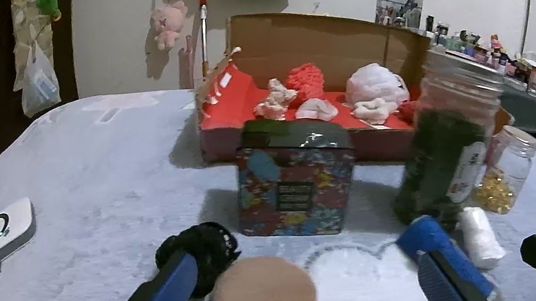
Could you check if the patterned dark box at pixel <295, 167> is to the left or right of the dark tea jar in this image? -> left
Is the red soft ball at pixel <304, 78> a place that the dark tea jar reaches by moving closer to the camera or farther from the camera? -> farther
The red soft ball is the target. Does the patterned dark box at pixel <295, 167> need to go farther from the camera or closer to it to reach it? Answer with one word. -> farther
To end up at the patterned dark box at pixel <295, 167>, does the cardboard box at pixel <275, 42> have to move farther from the camera or closer to it? -> closer
